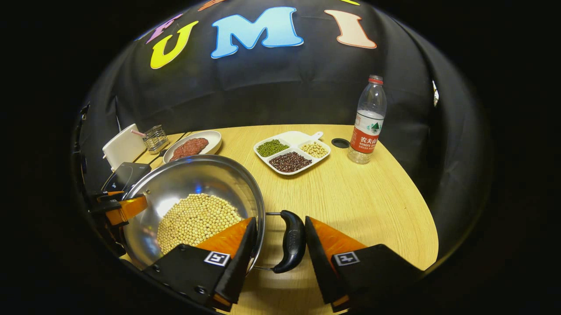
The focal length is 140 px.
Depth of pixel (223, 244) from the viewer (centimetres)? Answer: Maybe 8.5 centimetres.
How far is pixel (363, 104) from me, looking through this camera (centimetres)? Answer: 23.1 centimetres from the camera.
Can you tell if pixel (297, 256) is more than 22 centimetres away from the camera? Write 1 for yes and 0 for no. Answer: 0
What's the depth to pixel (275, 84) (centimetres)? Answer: About 44.8 centimetres from the camera.
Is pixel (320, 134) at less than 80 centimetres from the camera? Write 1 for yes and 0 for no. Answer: 1
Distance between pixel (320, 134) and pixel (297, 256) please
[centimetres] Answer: Roughly 36.1 centimetres in a straight line.
